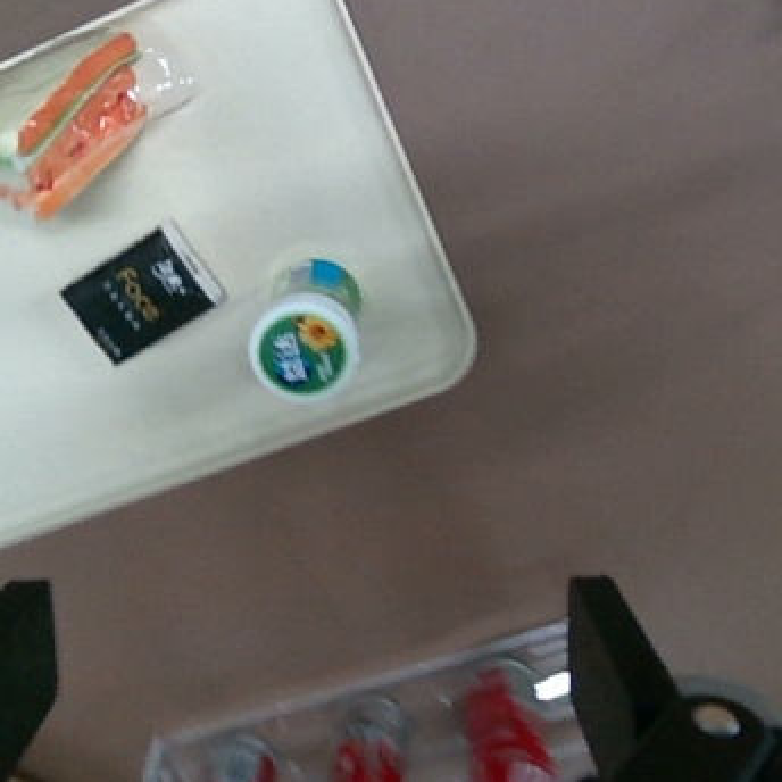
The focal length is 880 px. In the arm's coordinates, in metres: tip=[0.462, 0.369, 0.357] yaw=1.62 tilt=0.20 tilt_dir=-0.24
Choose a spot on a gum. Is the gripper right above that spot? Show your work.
Gum: pixel (301, 344)
Where the gripper would land: (392, 182)
Offset right in the image ≈ -0.044 m
Offset up in the image ≈ -0.065 m
Image right, in the arm's axes = (cos(yaw), sin(yaw)) = (cos(1.62), sin(1.62)) = (-0.049, 0.999)
Image up, in the arm's axes = (-sin(yaw), cos(yaw)) = (-0.999, -0.049)
Move = offset right × image right + offset up × image up = -0.044 × (-0.049, 0.999) + (-0.065) × (-0.999, -0.049) = (0.067, -0.041) m
New position = tip + move = (0.462, 0.369) + (0.067, -0.041) = (0.529, 0.328) m
Length of the move = √(0.067² + (-0.041)²) = 0.079 m
Lined up (within 0.02 m)? 0.079 ≥ 0.02, so no
